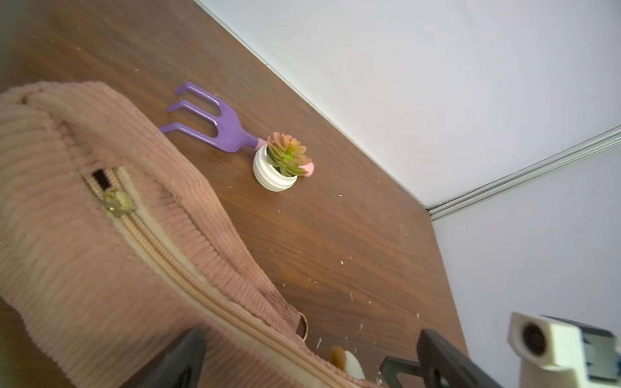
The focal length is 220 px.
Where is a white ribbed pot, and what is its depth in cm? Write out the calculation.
Pixel: (272, 181)
Edges: (254, 155), (286, 188)
Apparent size = √((286 - 254)² + (188 - 155)²) = 46 px
Actual size ≈ 5.9 cm
Distance from the camera = focal length · actual size / apparent size = 220 · 5.9 / 46 = 28.2 cm
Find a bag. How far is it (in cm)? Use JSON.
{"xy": [126, 206], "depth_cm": 9.8}
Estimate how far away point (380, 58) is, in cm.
44.7
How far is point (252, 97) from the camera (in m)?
0.39
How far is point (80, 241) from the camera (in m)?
0.09
